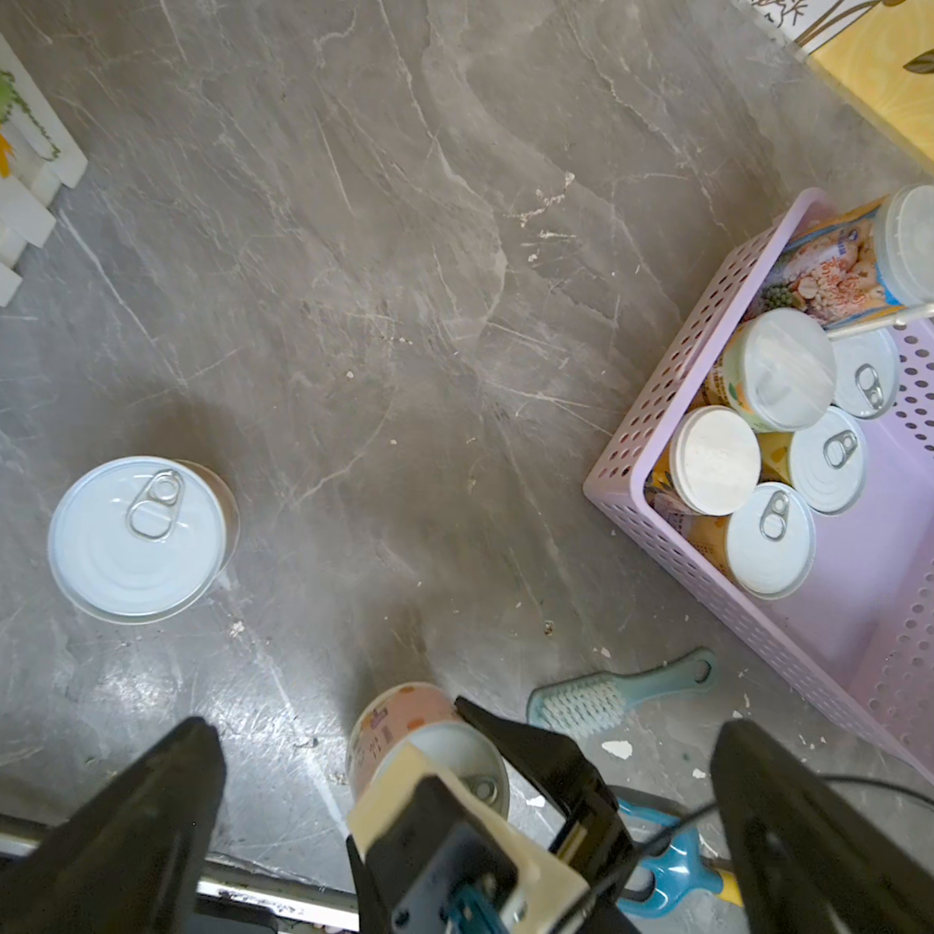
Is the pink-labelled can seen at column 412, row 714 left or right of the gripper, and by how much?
It comes to 2.4 cm left.

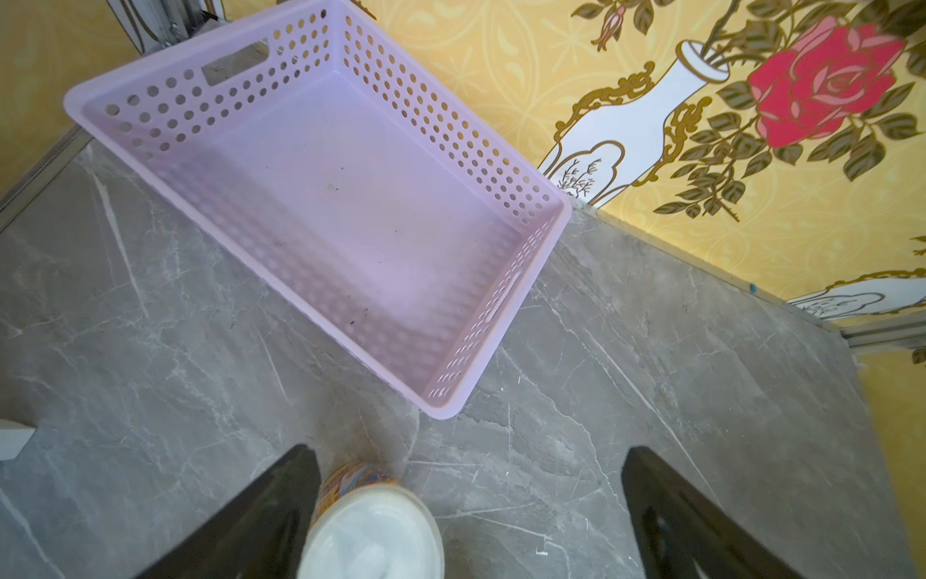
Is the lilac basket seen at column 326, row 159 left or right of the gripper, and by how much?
It comes to 15.5 cm left.

